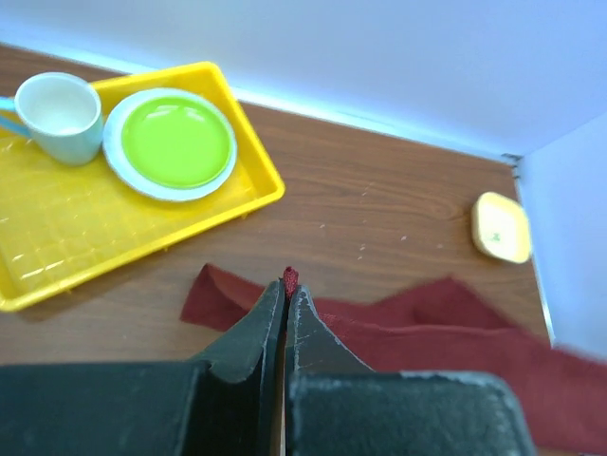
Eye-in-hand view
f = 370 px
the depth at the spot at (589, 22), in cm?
57.4
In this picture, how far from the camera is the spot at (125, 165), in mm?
504
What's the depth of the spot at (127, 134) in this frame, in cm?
52.2
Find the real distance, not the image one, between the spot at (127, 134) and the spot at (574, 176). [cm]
89.7
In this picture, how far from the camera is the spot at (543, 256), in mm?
856
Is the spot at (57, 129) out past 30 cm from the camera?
yes
